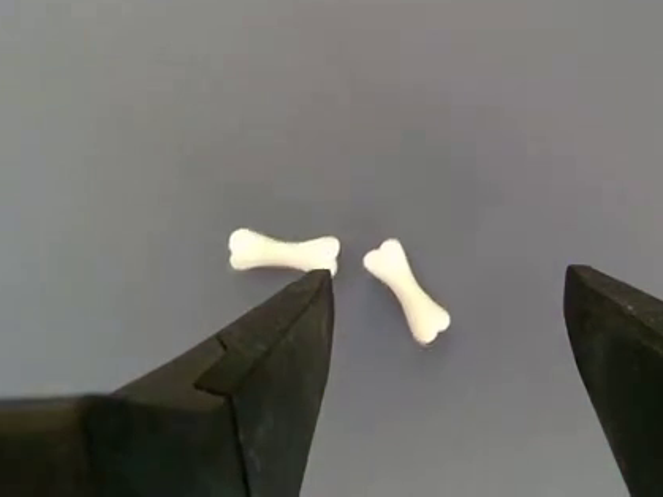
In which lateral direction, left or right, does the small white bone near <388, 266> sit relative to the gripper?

left

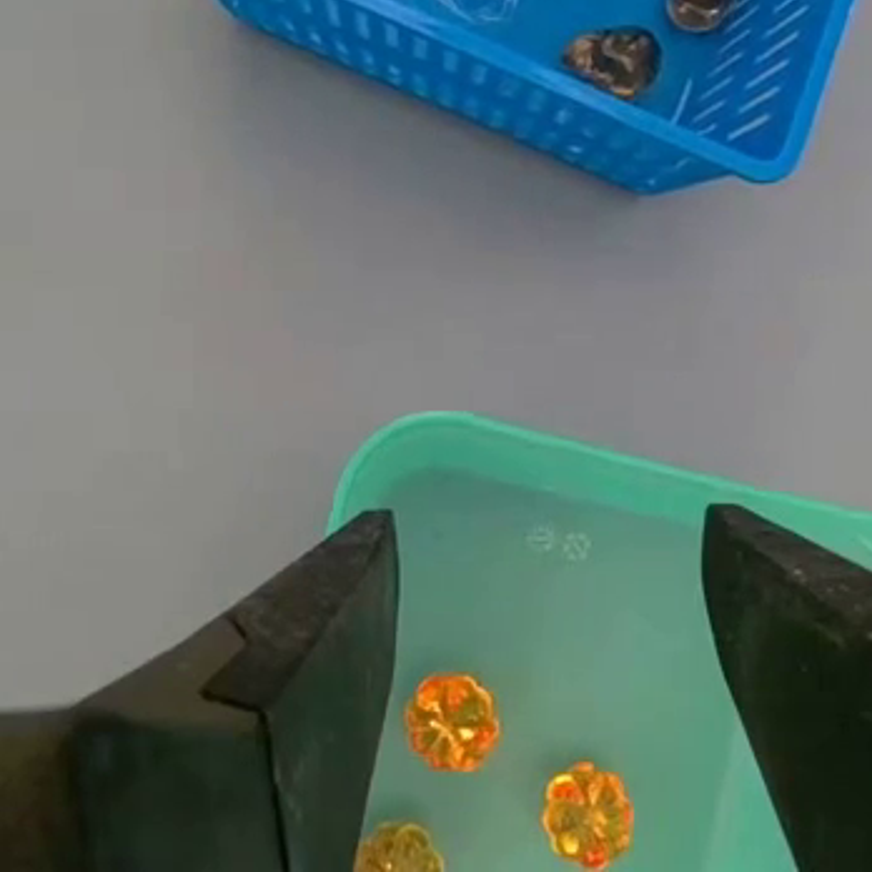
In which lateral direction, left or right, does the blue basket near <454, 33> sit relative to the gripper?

left

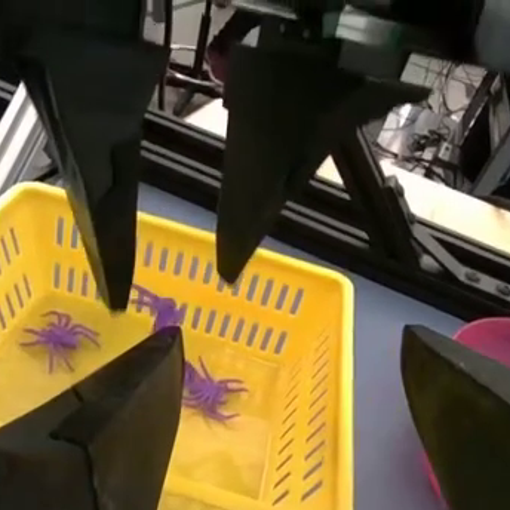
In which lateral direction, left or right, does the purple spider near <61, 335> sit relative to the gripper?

left

